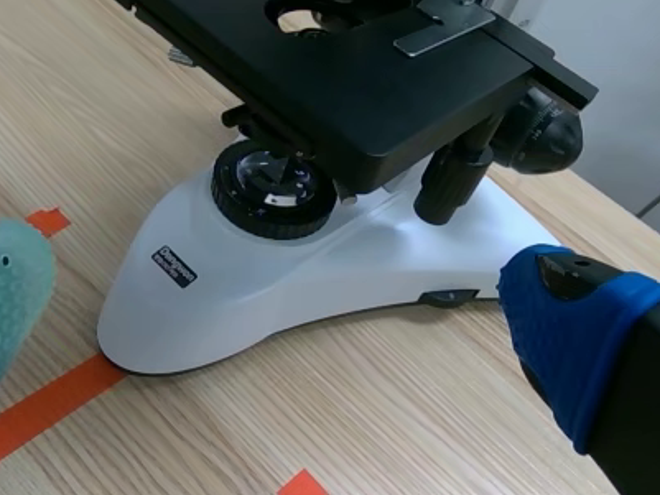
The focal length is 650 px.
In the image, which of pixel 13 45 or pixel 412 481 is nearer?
pixel 412 481

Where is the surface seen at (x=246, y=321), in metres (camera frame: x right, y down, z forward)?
(-0.042, 0.037, 0.324)

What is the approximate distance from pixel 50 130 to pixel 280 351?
220 mm

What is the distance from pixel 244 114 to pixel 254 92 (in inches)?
1.92

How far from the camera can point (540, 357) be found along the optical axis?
109mm

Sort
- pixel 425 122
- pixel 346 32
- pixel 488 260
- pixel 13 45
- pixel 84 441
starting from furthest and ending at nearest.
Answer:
1. pixel 13 45
2. pixel 488 260
3. pixel 84 441
4. pixel 346 32
5. pixel 425 122

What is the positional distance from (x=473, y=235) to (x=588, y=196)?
222mm

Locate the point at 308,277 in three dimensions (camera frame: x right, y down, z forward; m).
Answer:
(-0.011, 0.015, 0.333)

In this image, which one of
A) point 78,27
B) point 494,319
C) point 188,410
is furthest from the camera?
point 78,27

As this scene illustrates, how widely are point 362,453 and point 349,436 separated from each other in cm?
1.1

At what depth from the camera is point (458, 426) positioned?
1.223 feet

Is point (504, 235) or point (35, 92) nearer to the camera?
point (504, 235)

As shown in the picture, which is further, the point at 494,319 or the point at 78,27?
the point at 78,27

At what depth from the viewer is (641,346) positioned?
8.8cm

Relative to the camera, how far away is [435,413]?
0.37 metres

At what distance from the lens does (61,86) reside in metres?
0.46

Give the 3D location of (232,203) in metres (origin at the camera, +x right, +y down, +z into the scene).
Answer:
(-0.048, -0.022, 0.320)

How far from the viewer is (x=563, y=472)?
0.37 m

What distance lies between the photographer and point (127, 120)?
0.46m

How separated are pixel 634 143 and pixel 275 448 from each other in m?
1.41

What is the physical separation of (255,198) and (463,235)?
14.3cm

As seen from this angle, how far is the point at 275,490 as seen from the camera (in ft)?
1.04

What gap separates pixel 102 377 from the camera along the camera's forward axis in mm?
328
